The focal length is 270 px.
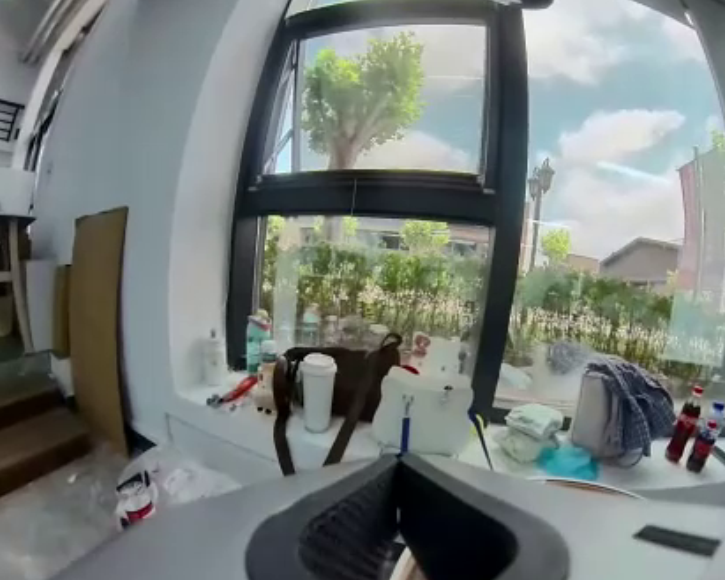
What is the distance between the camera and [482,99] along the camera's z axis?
732 millimetres

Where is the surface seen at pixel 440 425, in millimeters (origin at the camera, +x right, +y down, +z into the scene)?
(170, 301, 525)

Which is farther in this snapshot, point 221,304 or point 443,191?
point 221,304

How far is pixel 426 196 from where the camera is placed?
2.465ft

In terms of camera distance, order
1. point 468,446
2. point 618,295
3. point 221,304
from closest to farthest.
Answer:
point 468,446 < point 618,295 < point 221,304

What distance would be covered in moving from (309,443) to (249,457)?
0.222 m

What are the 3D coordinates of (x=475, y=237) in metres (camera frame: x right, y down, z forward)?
(0.346, -0.171, 0.780)

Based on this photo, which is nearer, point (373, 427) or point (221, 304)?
point (373, 427)

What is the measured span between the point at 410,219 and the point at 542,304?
0.501 m

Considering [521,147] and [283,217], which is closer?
[521,147]

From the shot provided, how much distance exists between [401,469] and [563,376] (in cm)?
91.8

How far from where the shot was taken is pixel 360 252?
91.0cm

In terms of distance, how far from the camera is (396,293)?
2.870 ft

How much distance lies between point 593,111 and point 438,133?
1.694 feet

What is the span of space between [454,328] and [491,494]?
2.637ft

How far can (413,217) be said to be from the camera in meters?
0.789

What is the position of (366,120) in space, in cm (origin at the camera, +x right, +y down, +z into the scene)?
(0.3, -59.7, 87.3)

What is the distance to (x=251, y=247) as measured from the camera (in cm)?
99.4

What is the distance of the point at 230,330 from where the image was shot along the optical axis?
3.066 ft

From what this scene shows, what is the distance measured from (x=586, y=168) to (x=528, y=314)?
0.504 metres

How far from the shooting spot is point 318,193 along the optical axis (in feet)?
2.810

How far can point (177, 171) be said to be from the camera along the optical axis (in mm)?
688

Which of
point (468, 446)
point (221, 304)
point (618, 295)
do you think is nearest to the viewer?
point (468, 446)
